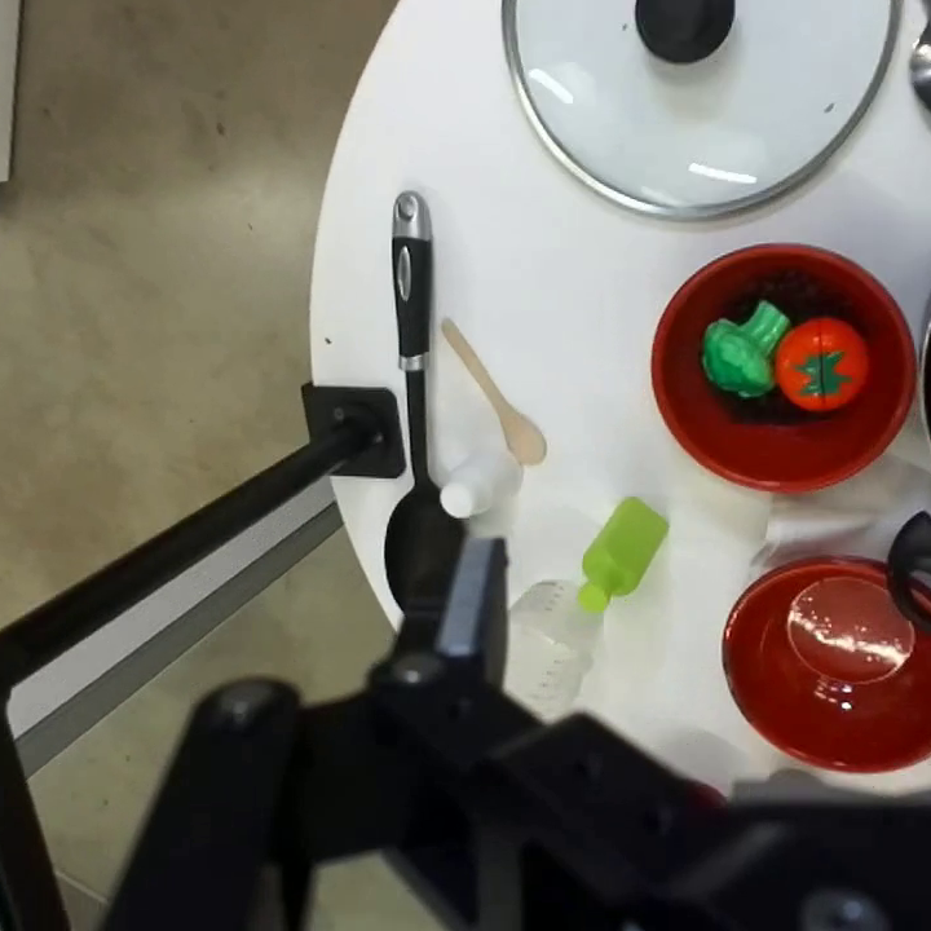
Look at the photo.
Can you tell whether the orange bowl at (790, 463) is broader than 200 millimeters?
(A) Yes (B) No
B
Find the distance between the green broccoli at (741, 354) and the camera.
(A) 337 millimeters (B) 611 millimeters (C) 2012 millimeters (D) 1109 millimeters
B
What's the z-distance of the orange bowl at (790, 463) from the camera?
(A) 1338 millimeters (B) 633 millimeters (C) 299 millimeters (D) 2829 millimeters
B
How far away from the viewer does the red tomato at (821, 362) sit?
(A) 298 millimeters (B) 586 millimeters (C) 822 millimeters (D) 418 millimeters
B
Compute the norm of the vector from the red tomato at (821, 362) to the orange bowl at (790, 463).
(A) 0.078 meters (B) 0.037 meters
A
